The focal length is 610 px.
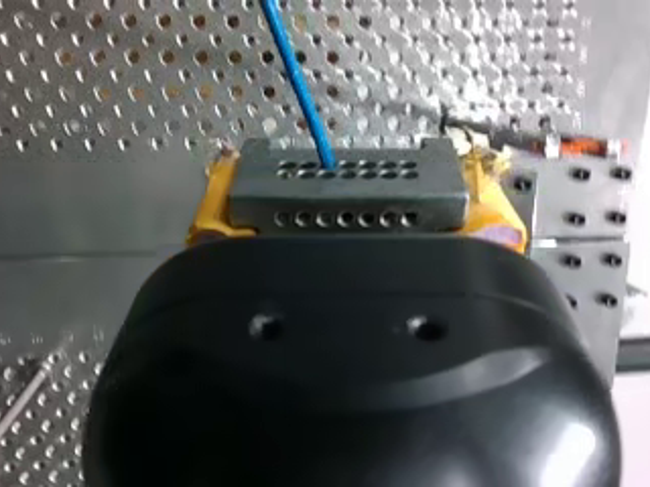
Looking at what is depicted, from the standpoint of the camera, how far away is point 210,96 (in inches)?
14.90

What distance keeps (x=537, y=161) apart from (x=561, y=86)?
1.98 inches

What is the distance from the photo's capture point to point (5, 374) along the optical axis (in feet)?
1.351

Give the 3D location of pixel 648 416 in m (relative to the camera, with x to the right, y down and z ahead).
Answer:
(0.283, 0.152, 0.531)

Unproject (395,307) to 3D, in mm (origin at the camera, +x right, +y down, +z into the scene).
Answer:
(9, 9, 82)

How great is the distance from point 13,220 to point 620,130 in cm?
40.2

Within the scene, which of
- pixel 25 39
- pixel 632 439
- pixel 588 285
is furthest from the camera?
pixel 632 439

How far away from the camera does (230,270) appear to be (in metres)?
0.090

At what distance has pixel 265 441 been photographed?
0.068 metres

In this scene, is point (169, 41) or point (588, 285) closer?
point (169, 41)

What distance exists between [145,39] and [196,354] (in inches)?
13.14

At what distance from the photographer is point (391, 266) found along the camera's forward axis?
3.55 inches

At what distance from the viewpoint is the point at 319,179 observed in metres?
0.127

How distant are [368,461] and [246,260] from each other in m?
0.037

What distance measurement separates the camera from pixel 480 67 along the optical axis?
1.285 feet

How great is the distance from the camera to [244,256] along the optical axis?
0.093 meters

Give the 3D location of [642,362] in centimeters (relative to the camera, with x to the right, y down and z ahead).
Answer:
(25.6, 9.6, 49.2)

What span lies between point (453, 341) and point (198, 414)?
32 mm

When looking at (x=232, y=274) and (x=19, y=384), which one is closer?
(x=232, y=274)

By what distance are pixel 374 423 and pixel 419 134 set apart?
34.9cm

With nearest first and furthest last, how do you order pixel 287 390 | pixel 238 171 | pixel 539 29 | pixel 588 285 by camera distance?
pixel 287 390 < pixel 238 171 < pixel 539 29 < pixel 588 285

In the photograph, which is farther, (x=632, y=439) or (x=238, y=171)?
(x=632, y=439)

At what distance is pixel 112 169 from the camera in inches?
15.10
